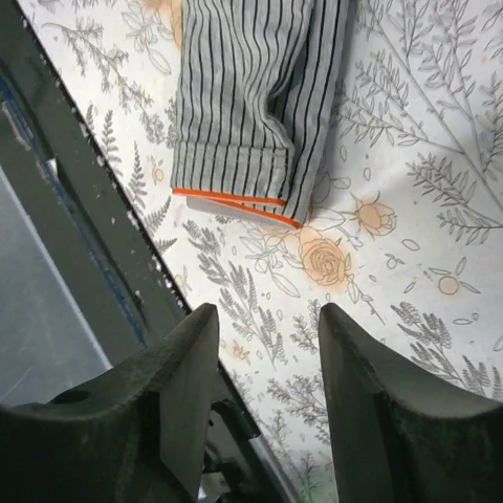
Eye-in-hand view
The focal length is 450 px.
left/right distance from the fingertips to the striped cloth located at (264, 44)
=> Left by 0.2 cm.
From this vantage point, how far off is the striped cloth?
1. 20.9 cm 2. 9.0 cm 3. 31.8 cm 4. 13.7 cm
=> 1. 20.9 cm
